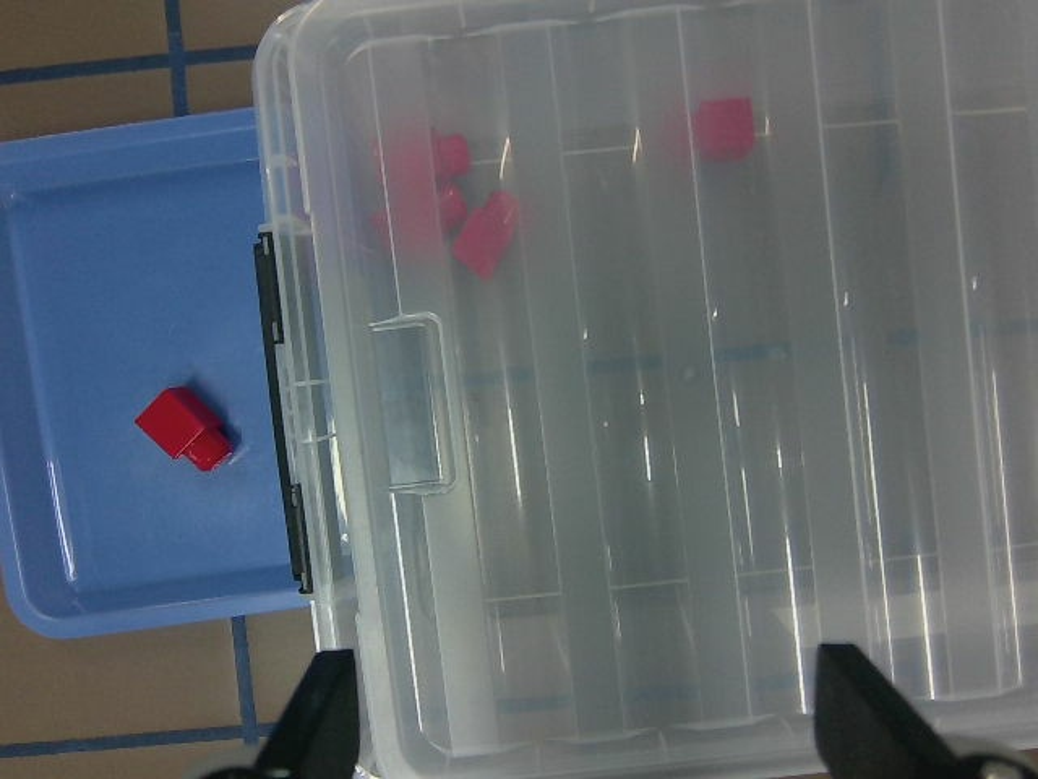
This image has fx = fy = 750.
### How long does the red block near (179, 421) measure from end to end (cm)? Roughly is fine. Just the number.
6

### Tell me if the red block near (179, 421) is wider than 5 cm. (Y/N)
N

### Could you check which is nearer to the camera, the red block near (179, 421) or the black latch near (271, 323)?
black latch

